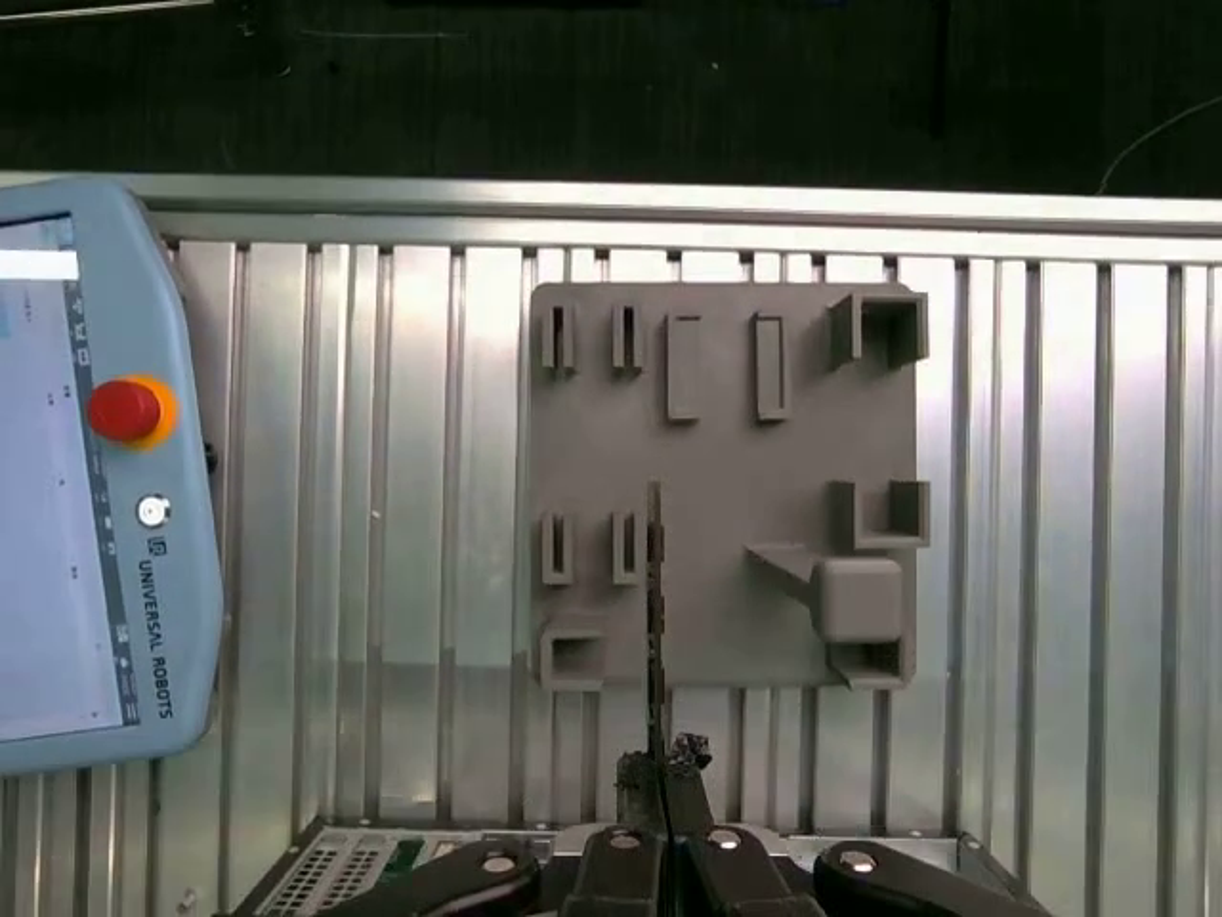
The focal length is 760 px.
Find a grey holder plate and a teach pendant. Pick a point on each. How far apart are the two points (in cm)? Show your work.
Grey holder plate: at (724, 438), depth ≈ 40.5 cm
Teach pendant: at (79, 478), depth ≈ 37.8 cm
Offset across the image ≈ 33.0 cm
Depth offset = 40.5 − 37.8 = 2.7 cm
Straight-line distance = √(offset across the image² + depth offset²) = √(33.0² + 2.7²) = 33.1 cm
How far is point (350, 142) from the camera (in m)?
1.23
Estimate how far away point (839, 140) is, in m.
1.23
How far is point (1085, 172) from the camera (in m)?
1.24
